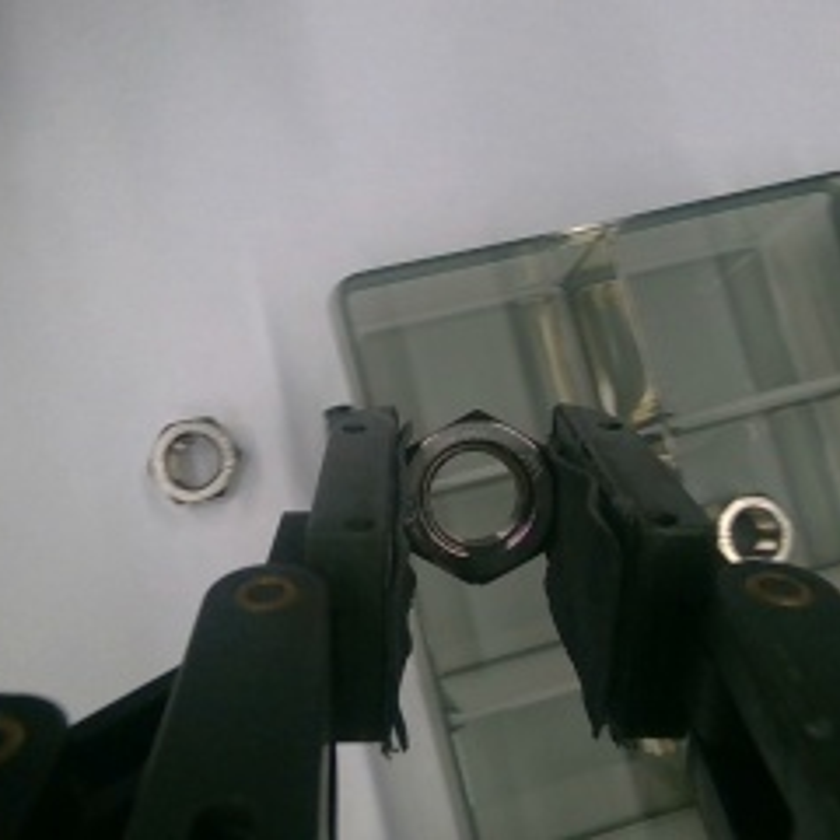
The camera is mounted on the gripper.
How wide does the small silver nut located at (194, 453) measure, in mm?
about 22 mm

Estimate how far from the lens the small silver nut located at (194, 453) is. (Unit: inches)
about 8.0 in

